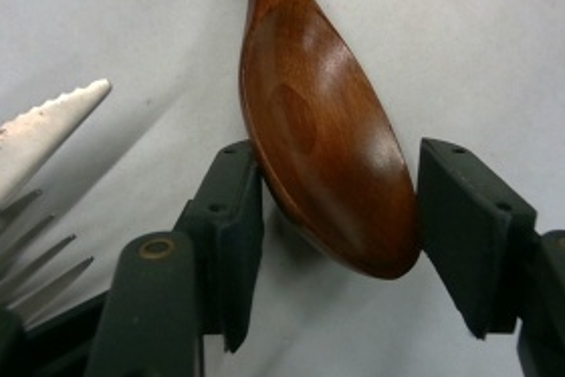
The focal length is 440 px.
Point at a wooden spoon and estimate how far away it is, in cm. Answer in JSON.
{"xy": [327, 148], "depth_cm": 8.7}
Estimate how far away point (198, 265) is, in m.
0.067
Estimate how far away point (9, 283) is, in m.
0.100
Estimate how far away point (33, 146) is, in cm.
8.6
